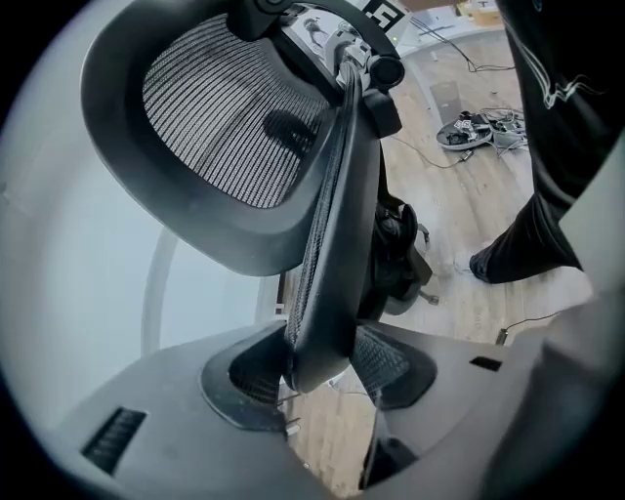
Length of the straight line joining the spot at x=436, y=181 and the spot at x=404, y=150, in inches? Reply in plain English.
A straight line from the spot at x=436, y=181 to the spot at x=404, y=150 would be 18.6in long.
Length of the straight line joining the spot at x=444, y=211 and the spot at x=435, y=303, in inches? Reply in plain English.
A straight line from the spot at x=444, y=211 to the spot at x=435, y=303 would be 23.1in long.
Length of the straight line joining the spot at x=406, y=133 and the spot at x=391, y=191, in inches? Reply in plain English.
A straight line from the spot at x=406, y=133 to the spot at x=391, y=191 would be 27.7in long.
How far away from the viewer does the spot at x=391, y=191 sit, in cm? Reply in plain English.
Looking through the camera, the spot at x=391, y=191 is about 111.0cm away.
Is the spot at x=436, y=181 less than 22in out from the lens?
no
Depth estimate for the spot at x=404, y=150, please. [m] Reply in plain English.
Relative to the camera, the spot at x=404, y=150 sits at a depth of 1.073m.
